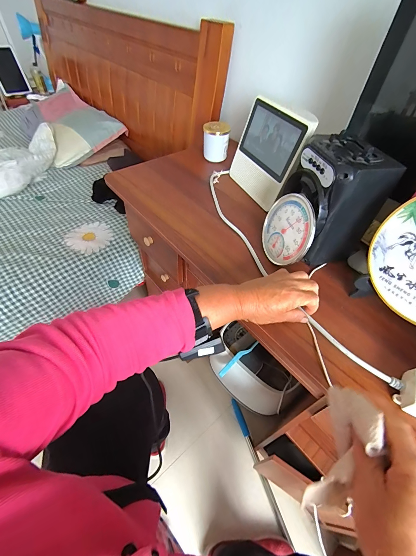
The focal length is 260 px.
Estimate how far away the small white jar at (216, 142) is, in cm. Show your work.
Opposite edges: (216, 121), (217, 163)
Actual size ≈ 11.7 cm
Apparent size = √((217 − 216)² + (163 − 121)²) = 42 px
Distance from the camera = focal length × actual size / apparent size = 260 × 11.7 / 42 = 72.4 cm
